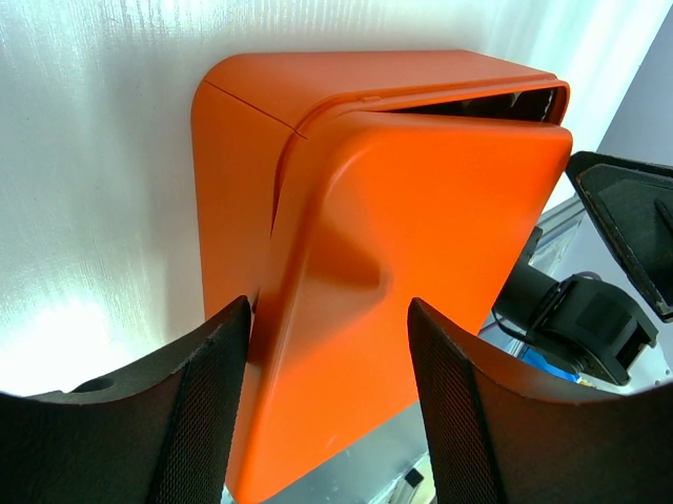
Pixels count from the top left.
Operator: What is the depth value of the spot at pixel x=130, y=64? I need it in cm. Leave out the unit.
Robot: 12
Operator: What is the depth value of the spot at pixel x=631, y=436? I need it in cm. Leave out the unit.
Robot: 4
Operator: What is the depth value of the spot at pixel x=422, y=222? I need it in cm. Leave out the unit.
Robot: 15
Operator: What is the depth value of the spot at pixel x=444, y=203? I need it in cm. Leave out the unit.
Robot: 15
